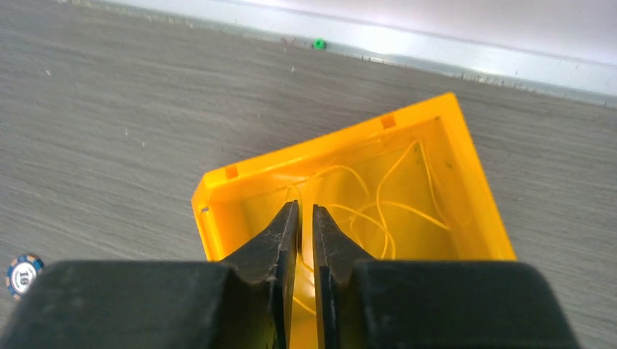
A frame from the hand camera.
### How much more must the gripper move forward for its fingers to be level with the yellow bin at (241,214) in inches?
Looks like 1.9 inches.

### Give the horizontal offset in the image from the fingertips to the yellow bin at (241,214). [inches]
About 2.0 inches left, I think.

